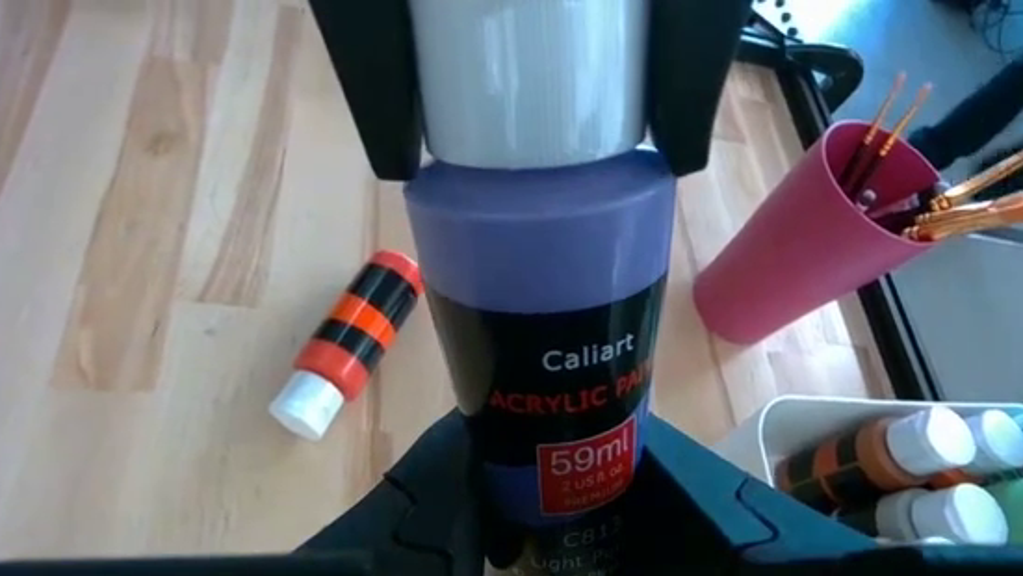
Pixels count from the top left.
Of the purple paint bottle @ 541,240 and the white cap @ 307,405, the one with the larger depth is the white cap.
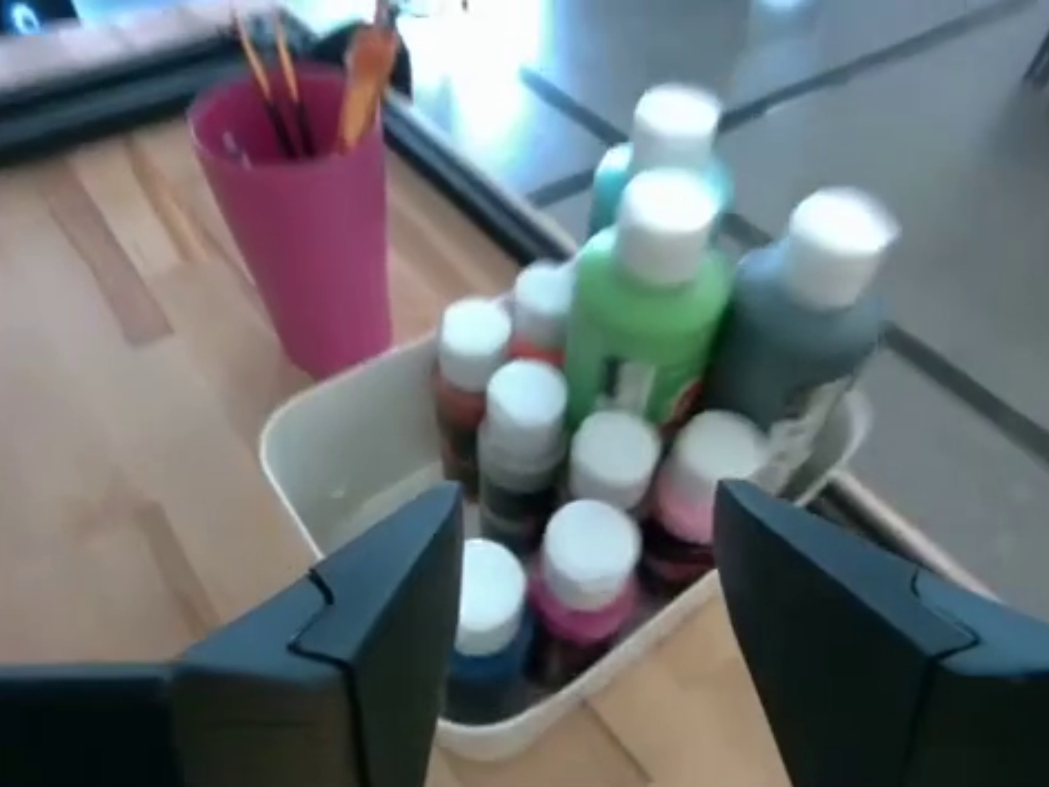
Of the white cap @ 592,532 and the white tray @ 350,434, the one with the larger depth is the white tray.
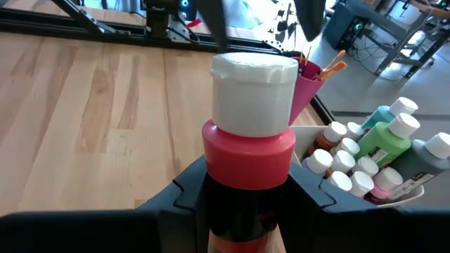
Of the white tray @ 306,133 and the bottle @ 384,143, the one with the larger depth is the white tray.
